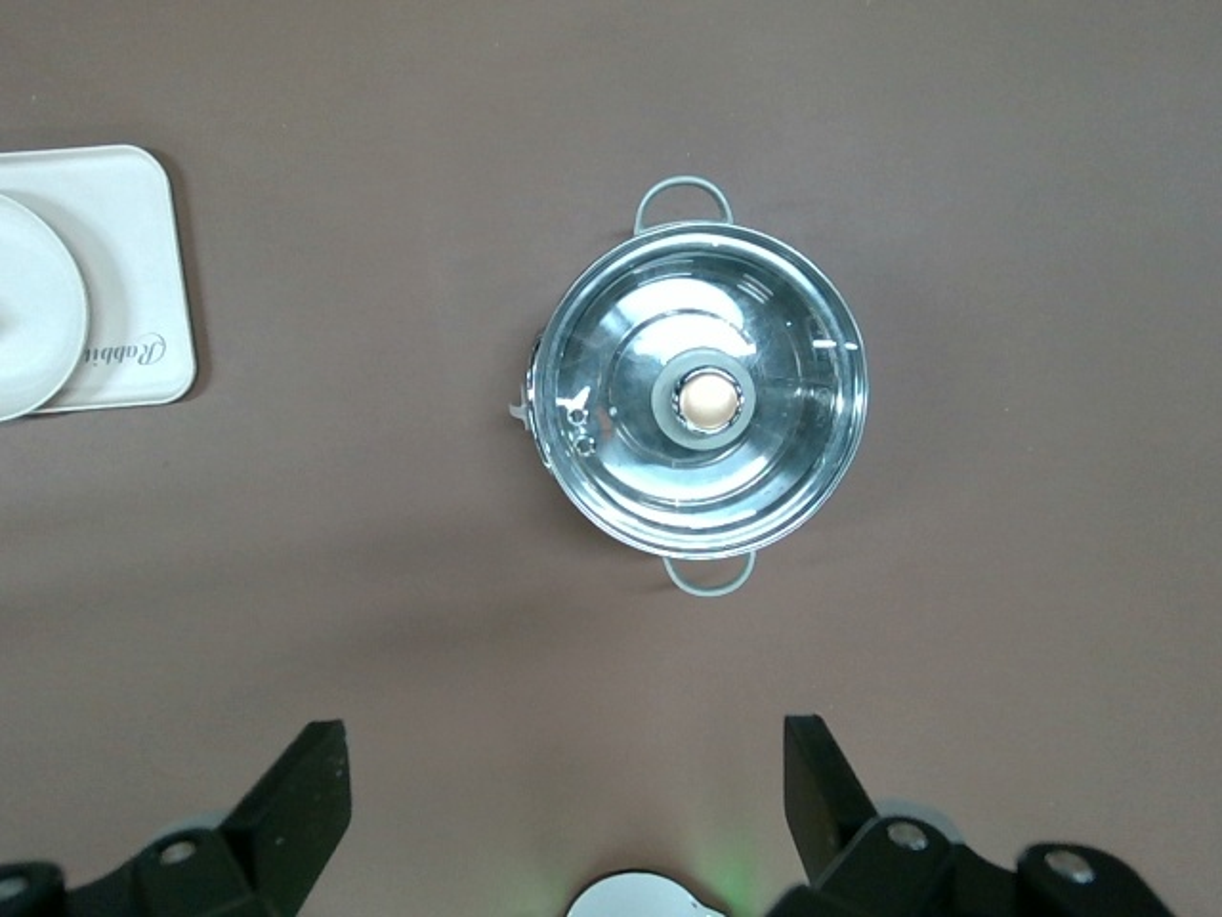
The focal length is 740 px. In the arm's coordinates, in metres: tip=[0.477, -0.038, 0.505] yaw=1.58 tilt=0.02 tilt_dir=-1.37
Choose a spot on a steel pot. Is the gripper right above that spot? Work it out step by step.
Steel pot: at (694, 405)
Spot straight below the gripper: (608, 473)
Gap right in the image ≈ 0.059 m
Gap up in the image ≈ 0.055 m
Image right, in the arm's axes = (cos(yaw), sin(yaw)) = (cos(1.58), sin(1.58)) = (-0.009, 1.000)
Image up, in the arm's axes = (-sin(yaw), cos(yaw)) = (-1.000, -0.009)
Move = gap right × image right + gap up × image up = 0.059 × (-0.009, 1.000) + 0.055 × (-1.000, -0.009) = (-0.056, 0.059) m
New position = tip + move = (0.477, -0.038) + (-0.056, 0.059) = (0.421, 0.021) m
Distance to move = √((-0.056)² + 0.059²) = 0.081 m
Lined up (within 0.02 m)? 0.081 ≥ 0.02, so no
